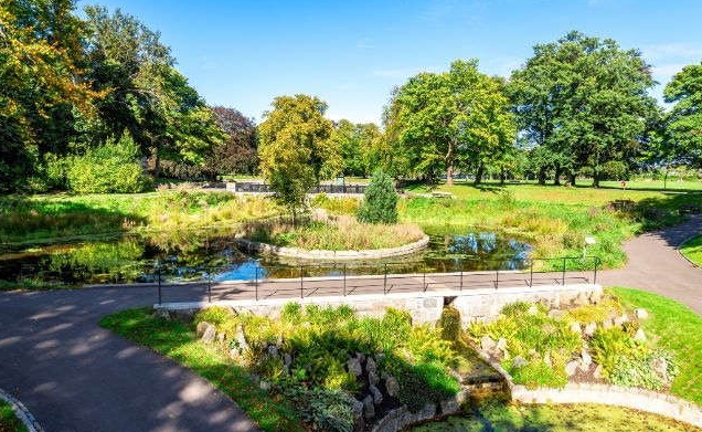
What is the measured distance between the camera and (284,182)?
1095 inches

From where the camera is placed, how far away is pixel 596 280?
1917 centimetres

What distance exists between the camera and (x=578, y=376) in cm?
1308

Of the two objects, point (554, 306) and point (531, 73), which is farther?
point (531, 73)

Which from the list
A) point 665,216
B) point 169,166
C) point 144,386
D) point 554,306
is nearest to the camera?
point 144,386

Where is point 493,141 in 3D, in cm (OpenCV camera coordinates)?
(1756, -908, 5230)

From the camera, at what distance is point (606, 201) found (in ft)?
153

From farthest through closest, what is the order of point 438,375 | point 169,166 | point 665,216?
point 169,166 → point 665,216 → point 438,375

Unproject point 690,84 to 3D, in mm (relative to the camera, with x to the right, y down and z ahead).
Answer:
(26394, -10213, 33034)

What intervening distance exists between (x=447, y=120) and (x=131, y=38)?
40746 mm

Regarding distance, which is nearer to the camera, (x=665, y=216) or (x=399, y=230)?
(x=399, y=230)

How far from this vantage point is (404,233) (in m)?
28.4

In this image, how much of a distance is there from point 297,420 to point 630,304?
14.0 m

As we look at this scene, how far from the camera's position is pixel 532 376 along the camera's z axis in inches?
503

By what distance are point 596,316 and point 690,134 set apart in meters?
18.4

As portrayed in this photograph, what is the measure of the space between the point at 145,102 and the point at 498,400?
52853 mm

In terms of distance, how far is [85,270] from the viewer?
2066 centimetres

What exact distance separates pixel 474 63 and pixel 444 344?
50.9 m

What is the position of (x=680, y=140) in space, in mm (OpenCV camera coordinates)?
(21830, -4972, 28144)

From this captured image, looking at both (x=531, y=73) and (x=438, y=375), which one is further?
(x=531, y=73)

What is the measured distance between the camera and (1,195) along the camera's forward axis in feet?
119

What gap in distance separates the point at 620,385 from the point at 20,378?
15.9 meters

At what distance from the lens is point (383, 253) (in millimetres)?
25753
